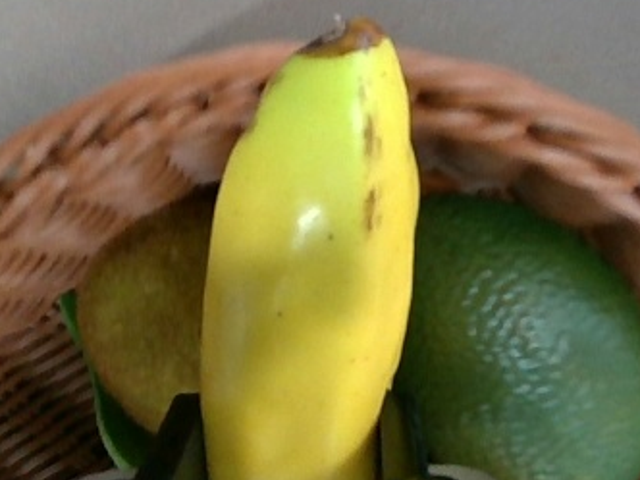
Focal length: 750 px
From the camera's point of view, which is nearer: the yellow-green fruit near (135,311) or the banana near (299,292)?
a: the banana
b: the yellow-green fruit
a

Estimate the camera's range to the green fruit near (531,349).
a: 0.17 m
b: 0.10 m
a

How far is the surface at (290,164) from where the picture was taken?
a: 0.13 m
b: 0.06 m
a

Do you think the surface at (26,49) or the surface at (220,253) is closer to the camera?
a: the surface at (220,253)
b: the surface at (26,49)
a

